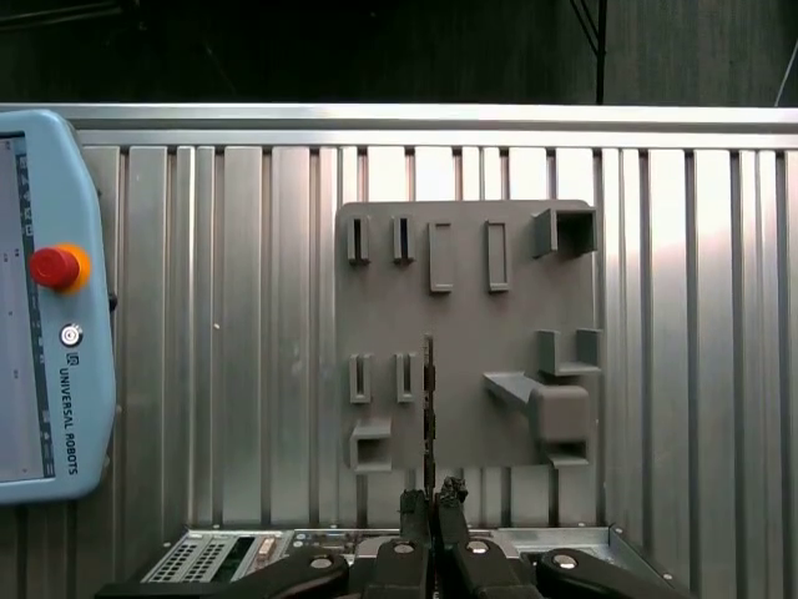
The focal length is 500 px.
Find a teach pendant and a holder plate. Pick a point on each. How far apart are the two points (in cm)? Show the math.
Teach pendant: pixel (38, 301), depth ≈ 36.7 cm
Holder plate: pixel (474, 287), depth ≈ 40.3 cm
Difference across the image ≈ 33.3 cm
Depth difference = 40.3 − 36.7 = 3.6 cm
Total distance = √(difference across the image² + depth difference²) = √(33.3² + 3.6²) = 33.5 cm
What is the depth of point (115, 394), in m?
0.370
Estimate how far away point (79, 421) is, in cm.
36.4
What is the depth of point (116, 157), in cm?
40.6
